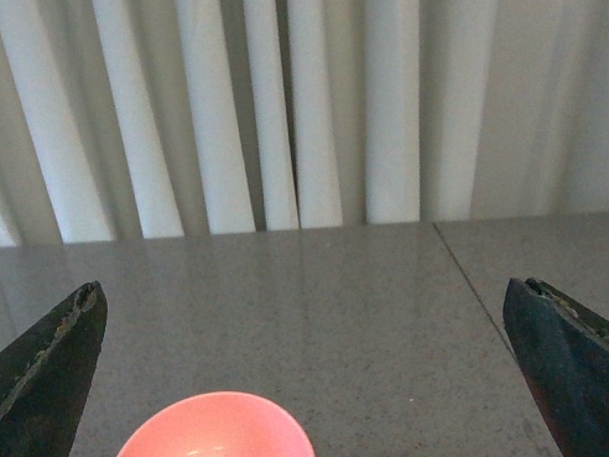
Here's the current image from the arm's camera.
is the gripper right of the deep round pink bowl at (217, 432)
Answer yes or no. Yes
camera to the deep round pink bowl at (217, 432) distance pls 0.374 m
